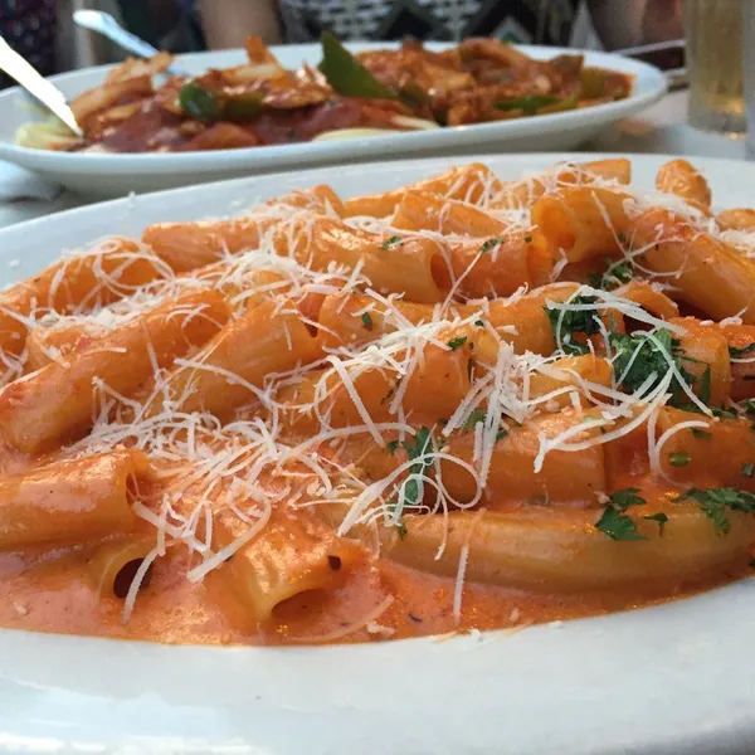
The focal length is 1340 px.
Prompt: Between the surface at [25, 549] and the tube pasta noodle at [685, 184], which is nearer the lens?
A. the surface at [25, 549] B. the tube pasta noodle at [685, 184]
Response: A

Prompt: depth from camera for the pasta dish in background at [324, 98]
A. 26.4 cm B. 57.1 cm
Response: B

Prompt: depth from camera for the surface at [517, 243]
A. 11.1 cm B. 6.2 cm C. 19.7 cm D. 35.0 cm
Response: D

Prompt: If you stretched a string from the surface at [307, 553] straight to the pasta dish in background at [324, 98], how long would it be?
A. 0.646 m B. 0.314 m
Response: B

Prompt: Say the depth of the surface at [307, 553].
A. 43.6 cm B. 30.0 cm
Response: B

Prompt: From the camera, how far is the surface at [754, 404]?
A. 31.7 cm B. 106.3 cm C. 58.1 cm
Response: A

